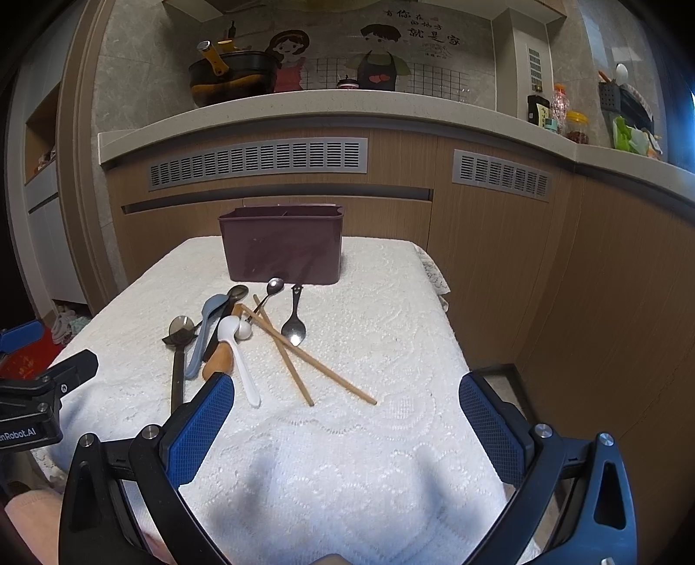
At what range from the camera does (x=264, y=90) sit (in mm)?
646

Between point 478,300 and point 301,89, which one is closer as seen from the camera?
point 478,300

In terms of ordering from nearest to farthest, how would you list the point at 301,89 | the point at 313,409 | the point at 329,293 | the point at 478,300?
the point at 313,409 < the point at 329,293 < the point at 478,300 < the point at 301,89

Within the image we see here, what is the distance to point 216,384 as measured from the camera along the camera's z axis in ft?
0.316

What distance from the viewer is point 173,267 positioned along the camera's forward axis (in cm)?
44.9

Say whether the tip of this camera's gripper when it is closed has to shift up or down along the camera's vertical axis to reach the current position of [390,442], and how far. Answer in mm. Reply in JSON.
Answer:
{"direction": "down", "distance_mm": 78}

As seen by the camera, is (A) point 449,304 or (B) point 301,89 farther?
(B) point 301,89

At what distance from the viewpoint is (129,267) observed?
678 mm

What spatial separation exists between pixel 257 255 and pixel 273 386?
0.215 meters

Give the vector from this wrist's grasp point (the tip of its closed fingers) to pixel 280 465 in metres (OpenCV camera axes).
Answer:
(-0.049, 0.088, 0.035)

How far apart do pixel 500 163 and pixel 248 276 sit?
1.938 feet

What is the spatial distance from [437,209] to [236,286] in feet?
1.493

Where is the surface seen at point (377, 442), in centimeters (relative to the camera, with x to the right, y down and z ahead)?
(2.5, 11.4, 18.5)

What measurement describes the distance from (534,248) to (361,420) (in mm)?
670

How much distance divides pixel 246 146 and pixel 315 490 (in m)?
0.628

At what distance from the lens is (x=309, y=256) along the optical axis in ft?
1.242

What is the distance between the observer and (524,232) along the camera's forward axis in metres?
0.568

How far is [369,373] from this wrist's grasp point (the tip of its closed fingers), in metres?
0.130

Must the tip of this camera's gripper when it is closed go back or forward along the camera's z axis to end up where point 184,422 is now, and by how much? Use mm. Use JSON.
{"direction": "back", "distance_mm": 60}

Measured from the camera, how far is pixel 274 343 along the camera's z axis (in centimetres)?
28.6

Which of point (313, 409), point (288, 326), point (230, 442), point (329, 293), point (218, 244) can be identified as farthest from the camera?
point (218, 244)

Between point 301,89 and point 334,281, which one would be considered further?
point 301,89

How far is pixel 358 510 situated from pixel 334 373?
13.1 cm

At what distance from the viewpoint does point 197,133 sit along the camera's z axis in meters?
0.487

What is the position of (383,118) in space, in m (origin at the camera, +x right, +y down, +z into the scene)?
(0.079, -0.372, 0.472)

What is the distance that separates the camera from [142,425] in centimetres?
16.8

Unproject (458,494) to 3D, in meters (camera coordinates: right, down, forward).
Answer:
(0.081, 0.143, 0.140)
